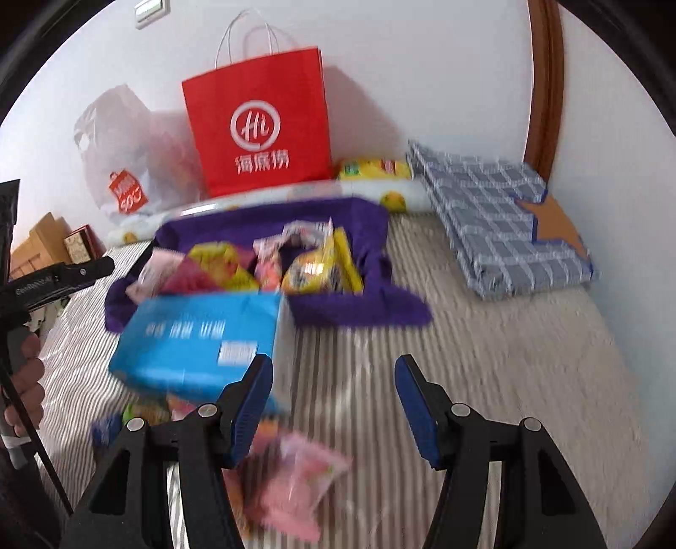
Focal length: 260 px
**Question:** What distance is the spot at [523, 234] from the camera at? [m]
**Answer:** 0.285 metres.

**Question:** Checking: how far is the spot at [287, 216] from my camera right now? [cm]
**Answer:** 37.2 centimetres.

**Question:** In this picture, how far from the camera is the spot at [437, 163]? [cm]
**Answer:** 33.7 centimetres.

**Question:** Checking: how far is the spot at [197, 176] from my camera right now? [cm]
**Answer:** 42.2 centimetres.

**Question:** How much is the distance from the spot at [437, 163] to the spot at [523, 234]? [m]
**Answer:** 0.166 metres.

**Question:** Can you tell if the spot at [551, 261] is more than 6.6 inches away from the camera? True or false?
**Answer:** True.

